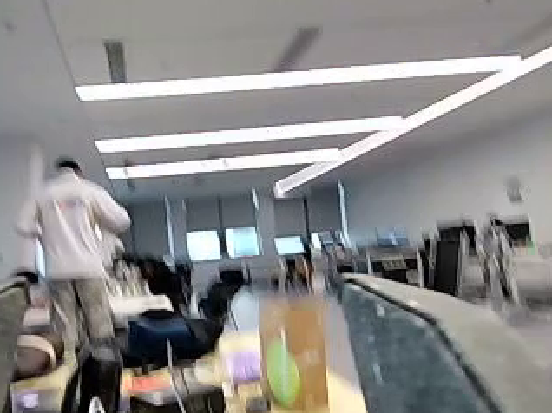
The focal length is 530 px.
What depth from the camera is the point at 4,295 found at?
3.30 inches

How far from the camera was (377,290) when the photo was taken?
3.54 inches

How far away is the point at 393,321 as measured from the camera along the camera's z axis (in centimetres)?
8.3

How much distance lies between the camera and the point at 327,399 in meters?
1.28

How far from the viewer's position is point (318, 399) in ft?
4.17

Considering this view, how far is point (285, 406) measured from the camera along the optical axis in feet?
4.14

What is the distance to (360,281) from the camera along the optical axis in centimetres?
9.6
